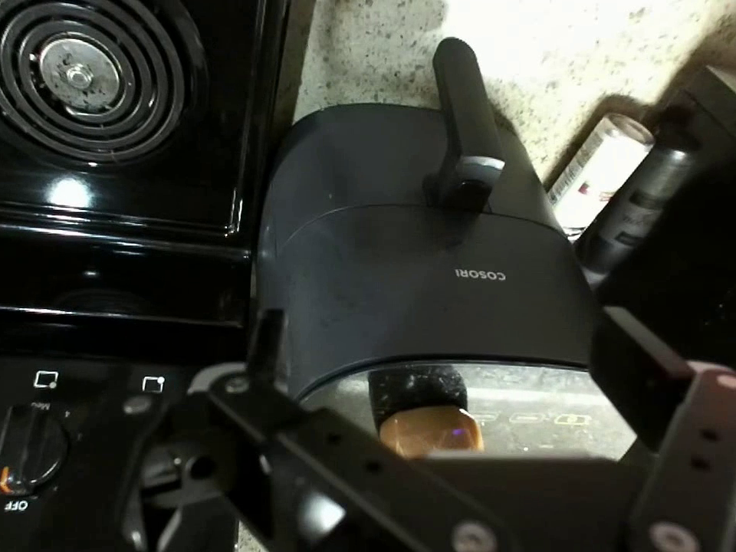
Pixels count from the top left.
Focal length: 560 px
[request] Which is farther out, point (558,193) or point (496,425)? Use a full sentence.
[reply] Ranking point (558,193) and point (496,425) by depth, the farther comes out as point (558,193).
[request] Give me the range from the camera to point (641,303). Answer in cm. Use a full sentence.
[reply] As far as I can tell, point (641,303) is 54.1 cm from the camera.
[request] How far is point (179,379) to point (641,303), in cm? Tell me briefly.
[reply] Between point (179,379) and point (641,303), the distance is 42.0 cm.
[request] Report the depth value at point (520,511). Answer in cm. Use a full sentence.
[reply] In this image, the depth of point (520,511) is roughly 8.6 cm.
